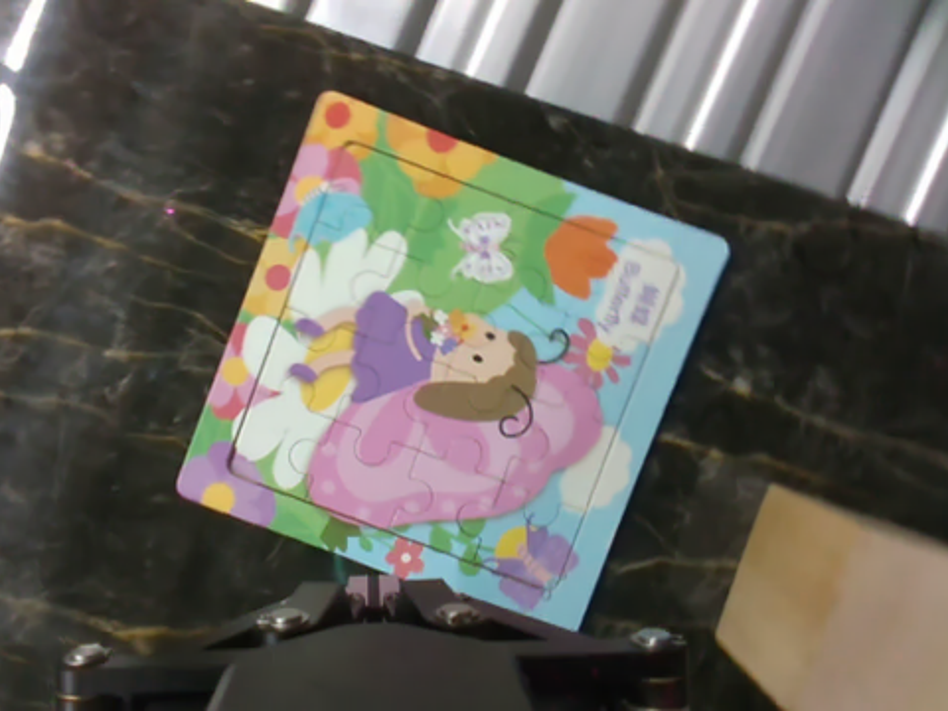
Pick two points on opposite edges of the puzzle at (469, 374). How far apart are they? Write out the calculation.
Physical span ≈ 14.8 cm
Endpoints: (248, 290), (649, 442)
Apparent span = √((649 - 248)² + (442 - 290)²) = 429 px
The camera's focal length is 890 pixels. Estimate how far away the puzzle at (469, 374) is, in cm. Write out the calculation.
Depth = focal length · physical span / apparent span = 890 · 14.8 / 429 = 30.7 cm
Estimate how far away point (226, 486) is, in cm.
31.0
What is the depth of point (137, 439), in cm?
31.3
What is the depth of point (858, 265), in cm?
30.8
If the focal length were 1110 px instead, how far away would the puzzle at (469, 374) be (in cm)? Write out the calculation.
Depth = focal length · physical span / apparent span = 1110 · 14.8 / 429 = 38.3 cm
